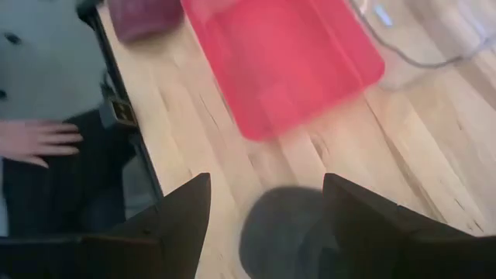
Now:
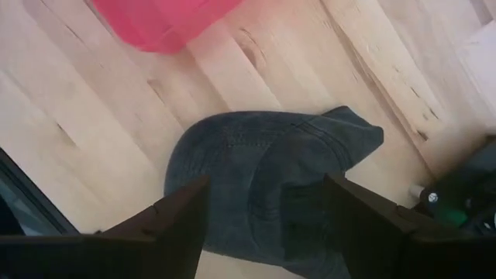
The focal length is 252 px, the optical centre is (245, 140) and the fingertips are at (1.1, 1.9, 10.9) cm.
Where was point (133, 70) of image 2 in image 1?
[241, 147]
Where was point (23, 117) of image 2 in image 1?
[172, 161]
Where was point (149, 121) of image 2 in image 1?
[243, 180]
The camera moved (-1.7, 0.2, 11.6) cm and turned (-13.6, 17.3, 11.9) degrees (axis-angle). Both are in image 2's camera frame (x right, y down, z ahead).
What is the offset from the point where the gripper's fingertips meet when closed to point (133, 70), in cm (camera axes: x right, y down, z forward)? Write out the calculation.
Match in image 1: (241, 147)
Lens distortion: small
Without the rotation = (241, 147) rotated by (13.6, -17.3, -11.9) degrees = (156, 94)
Parallax in y = 94 - 70 = 24 px
Pixels from centre = 94 - 140 = -46 px
Depth = (focal length × move down - pixels from centre × move ahead) / parallax = (252 × 0.2 - (-46) × 11.6) / 24 = (50.4 - (-533.6)) / 24 = 584 / 24 = 24.3 cm
Right of the camera ≈ -10.9 cm
Down from the camera ≈ -6.9 cm
From the fingertips = (right, down, depth) - fingertips = (-10.9, -6.9, 24.3) - (1.1, 1.9, 10.9) = (-12.0, -8.8, 13.4) cm
Between the fingers? no
